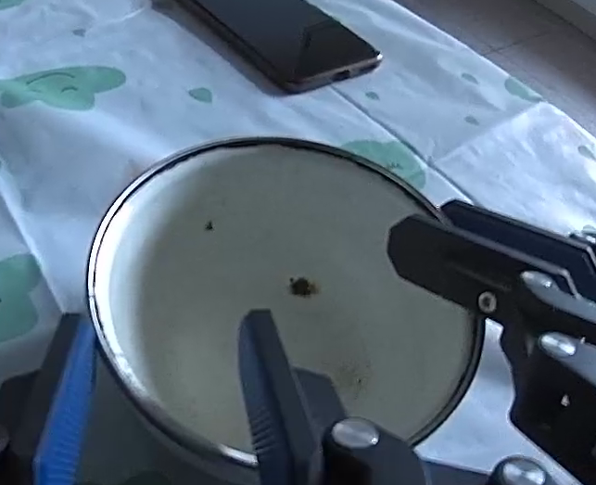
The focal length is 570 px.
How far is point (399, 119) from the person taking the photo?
0.29 meters

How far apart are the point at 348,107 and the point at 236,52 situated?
0.07 m

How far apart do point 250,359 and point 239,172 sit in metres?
0.08

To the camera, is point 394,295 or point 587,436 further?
point 394,295

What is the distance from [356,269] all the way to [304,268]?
0.056 feet

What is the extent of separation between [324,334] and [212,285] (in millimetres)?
39

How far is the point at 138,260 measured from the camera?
15.5 cm

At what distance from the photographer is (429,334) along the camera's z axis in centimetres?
16.5

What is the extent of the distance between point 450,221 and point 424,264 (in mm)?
24

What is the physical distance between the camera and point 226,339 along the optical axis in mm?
171

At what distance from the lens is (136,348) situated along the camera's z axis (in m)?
0.15

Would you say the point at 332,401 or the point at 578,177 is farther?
the point at 578,177

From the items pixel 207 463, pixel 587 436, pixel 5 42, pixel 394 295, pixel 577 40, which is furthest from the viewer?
pixel 577 40

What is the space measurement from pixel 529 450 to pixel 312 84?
0.21 m

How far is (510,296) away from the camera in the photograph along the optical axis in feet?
0.42

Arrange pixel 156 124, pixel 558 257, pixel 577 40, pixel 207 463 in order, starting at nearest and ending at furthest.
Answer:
pixel 207 463
pixel 558 257
pixel 156 124
pixel 577 40

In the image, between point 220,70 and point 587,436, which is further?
point 220,70

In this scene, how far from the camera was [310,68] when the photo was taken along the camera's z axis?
0.969 ft

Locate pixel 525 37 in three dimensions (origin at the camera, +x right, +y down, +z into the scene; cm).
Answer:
(108.7, -88.7, 234.6)

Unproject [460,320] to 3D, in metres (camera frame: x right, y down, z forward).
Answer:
(0.047, 0.023, 0.158)

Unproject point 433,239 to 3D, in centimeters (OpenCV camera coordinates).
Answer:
(3.7, 0.0, 15.1)

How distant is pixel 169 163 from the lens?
162 millimetres

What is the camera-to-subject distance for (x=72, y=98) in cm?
25.1
